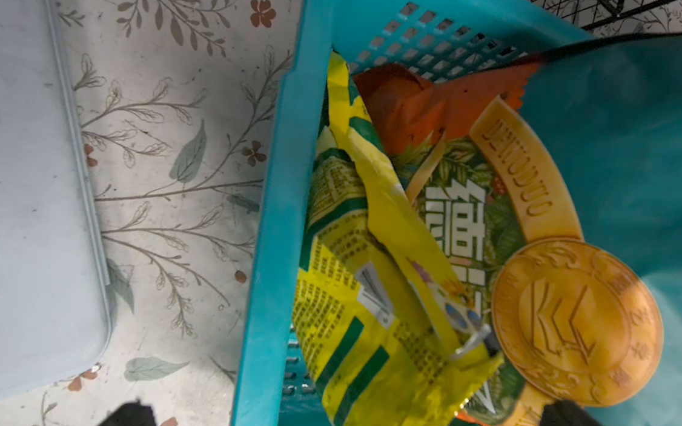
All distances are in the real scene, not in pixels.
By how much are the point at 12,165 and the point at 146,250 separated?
0.07 meters

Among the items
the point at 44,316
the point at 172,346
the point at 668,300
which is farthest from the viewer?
the point at 172,346

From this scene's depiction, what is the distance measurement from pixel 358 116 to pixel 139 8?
5.65 inches

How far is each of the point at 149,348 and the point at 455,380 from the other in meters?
0.17

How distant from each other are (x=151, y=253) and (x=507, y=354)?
18.1 centimetres

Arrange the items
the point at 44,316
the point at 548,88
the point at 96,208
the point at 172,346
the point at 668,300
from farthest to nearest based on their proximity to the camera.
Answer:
the point at 172,346, the point at 96,208, the point at 44,316, the point at 548,88, the point at 668,300

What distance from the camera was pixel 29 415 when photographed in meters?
0.20

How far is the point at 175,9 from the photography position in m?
0.22

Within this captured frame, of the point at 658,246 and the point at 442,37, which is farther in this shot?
the point at 442,37

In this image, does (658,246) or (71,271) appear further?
(71,271)

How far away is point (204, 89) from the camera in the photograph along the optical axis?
22.9cm

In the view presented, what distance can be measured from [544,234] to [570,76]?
2.20 inches

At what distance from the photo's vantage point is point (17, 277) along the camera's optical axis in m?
0.17

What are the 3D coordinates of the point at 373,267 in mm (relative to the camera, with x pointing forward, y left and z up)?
(132, -10, -16)

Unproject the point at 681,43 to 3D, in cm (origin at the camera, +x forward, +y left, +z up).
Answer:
(12.9, -11.1, 5.2)

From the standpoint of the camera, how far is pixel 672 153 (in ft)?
0.40

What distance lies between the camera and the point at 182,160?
0.744 ft

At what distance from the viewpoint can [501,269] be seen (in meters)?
0.15

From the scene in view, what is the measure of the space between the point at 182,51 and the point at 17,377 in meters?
0.17

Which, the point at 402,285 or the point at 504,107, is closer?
the point at 402,285

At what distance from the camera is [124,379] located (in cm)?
22.2

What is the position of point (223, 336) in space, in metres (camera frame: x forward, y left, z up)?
(0.243, 0.069, -0.067)

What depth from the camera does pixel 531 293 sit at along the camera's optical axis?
146 millimetres
